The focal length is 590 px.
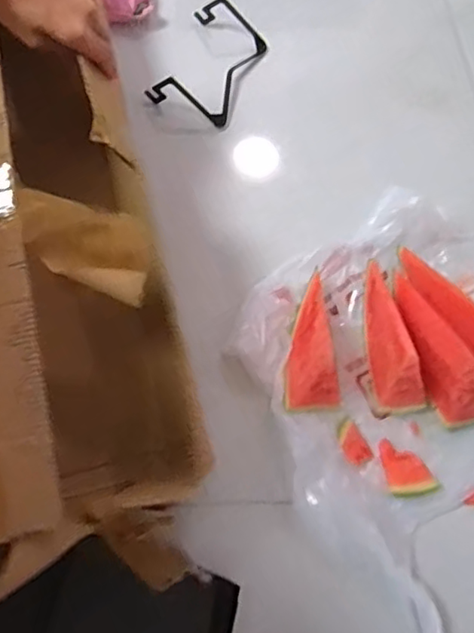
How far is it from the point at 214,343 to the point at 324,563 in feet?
0.680

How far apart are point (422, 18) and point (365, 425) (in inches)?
21.27

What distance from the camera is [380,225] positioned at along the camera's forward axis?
24.44 inches

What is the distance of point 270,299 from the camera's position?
59.9 centimetres

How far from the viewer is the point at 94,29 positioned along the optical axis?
453mm

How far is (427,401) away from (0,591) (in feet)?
1.295

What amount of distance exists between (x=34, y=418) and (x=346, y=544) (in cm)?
29.6

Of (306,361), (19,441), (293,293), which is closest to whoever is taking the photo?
(19,441)

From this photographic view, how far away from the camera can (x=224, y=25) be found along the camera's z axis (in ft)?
2.351

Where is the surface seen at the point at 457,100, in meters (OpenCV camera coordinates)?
(0.263, -0.270, 0.725)

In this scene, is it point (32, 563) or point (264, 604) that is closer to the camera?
point (32, 563)

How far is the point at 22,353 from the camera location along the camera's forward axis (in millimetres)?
416

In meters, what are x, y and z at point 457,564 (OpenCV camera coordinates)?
(0.185, 0.207, 0.604)

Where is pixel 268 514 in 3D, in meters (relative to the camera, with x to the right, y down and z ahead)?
(0.021, 0.164, 0.564)

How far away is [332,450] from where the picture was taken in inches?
22.37

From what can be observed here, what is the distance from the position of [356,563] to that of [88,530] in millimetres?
236

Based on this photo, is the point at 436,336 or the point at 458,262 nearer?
the point at 436,336

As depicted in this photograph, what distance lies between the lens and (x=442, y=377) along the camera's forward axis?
0.576 m

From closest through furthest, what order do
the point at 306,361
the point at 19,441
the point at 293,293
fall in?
the point at 19,441 → the point at 306,361 → the point at 293,293

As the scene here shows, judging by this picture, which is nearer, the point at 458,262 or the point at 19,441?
the point at 19,441

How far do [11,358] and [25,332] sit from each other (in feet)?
0.069

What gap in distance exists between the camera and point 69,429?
20.92 inches

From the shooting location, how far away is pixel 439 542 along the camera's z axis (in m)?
0.608
